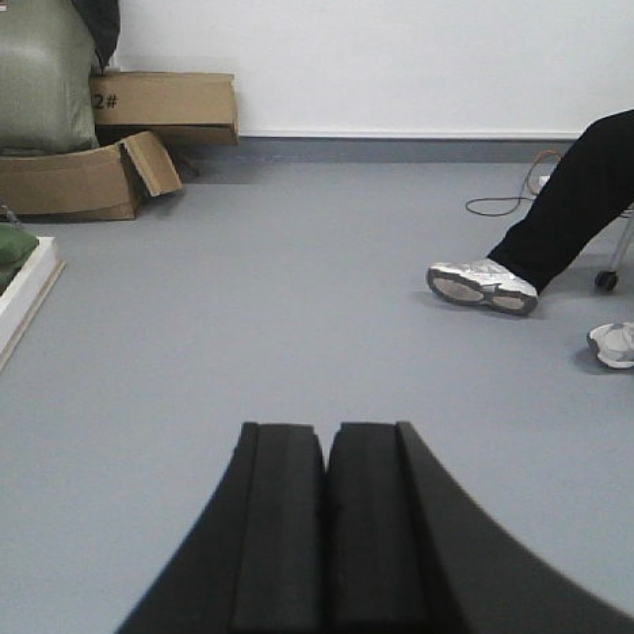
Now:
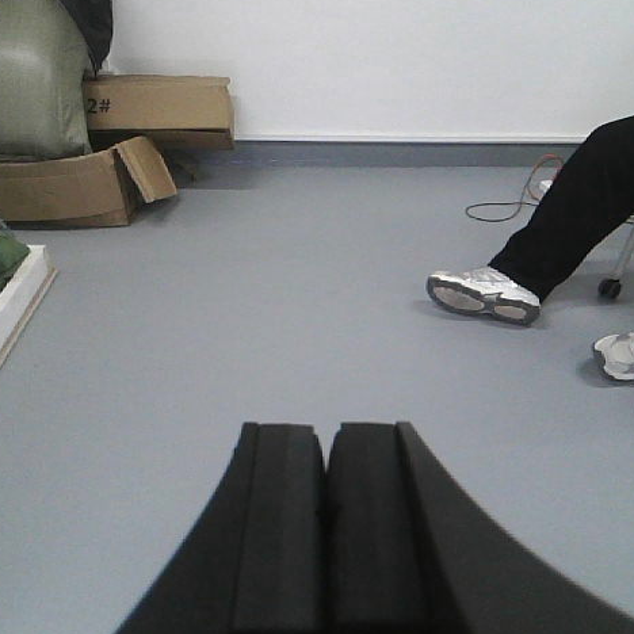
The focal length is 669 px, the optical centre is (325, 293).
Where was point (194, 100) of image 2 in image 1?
[199, 96]
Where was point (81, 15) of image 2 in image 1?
[89, 12]
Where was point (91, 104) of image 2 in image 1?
[98, 100]
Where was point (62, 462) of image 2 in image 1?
[72, 444]
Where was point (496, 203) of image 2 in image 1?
[496, 198]
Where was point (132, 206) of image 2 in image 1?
[137, 200]
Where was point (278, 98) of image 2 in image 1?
[281, 94]
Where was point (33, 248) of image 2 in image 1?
[42, 240]
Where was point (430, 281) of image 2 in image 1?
[430, 272]
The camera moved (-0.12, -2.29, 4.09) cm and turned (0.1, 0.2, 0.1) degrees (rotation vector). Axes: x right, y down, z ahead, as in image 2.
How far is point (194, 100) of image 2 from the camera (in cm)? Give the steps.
Same point in image 1: (199, 96)
Lens distortion: small
With the camera's turn undone = (199, 96) rotated by (-0.1, -0.2, -0.1) degrees = (196, 97)
Shift in y = 97 - 100 = -3 px, too small to triangulate
Estimated depth ≈ 232.5 cm
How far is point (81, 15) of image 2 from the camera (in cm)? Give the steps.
Same point in image 1: (89, 12)
Lens distortion: small
With the camera's turn undone = (89, 12) rotated by (-0.1, -0.2, -0.1) degrees = (86, 13)
Shift in x = 86 - 81 = 5 px, too small to triangulate
Estimated depth ≈ 220.1 cm
